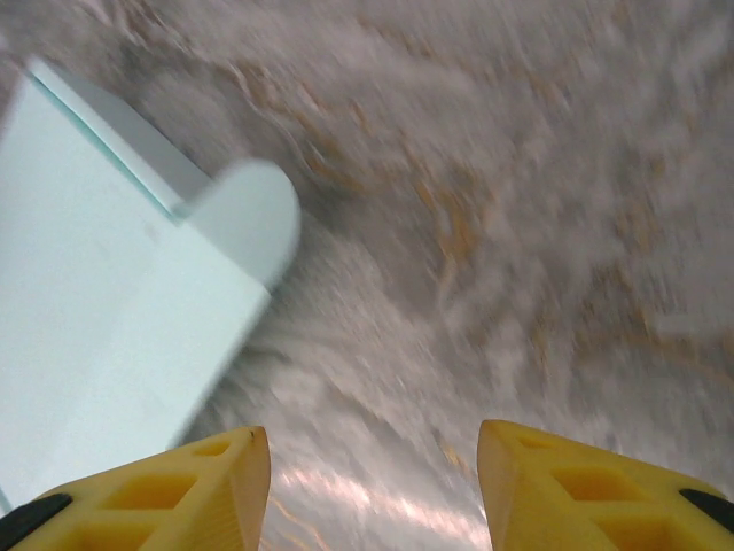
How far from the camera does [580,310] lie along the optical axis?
12.9 cm

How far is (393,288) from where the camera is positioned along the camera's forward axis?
0.503 feet

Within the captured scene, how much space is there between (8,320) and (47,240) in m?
0.040

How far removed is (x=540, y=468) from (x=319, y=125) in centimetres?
13.6

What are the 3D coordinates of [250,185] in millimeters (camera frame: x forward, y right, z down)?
(141, -37, -29)

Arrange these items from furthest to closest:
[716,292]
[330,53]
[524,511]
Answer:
[330,53]
[716,292]
[524,511]

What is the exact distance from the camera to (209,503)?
6.4cm

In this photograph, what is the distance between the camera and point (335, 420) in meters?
0.163

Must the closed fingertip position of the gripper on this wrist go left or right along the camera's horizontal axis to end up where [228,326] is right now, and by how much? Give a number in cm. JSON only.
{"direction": "left", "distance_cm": 4.3}

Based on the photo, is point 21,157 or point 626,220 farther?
point 21,157

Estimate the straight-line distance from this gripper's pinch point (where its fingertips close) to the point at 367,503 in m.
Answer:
0.079

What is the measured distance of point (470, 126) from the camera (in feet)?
0.466

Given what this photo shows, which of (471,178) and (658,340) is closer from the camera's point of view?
(658,340)

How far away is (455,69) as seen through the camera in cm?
14.4

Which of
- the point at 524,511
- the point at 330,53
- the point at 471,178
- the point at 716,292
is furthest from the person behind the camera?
the point at 330,53

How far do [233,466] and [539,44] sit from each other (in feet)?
0.455

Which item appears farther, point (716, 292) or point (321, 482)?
point (321, 482)

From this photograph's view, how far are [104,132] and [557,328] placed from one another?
162 millimetres

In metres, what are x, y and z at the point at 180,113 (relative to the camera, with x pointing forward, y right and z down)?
(0.194, -0.082, -0.071)

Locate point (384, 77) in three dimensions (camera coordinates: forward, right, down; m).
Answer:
(0.154, 0.006, -0.069)

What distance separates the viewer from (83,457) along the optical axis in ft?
0.540

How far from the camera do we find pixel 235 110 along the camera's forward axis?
182 mm

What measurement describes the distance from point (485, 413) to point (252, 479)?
0.082m

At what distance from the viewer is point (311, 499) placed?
0.168 metres

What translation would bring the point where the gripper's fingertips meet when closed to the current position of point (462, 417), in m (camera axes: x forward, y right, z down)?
(0.050, 0.029, 0.010)

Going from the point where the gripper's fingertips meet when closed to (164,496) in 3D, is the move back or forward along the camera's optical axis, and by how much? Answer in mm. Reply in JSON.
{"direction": "back", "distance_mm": 21}

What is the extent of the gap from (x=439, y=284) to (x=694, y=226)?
2.81 inches
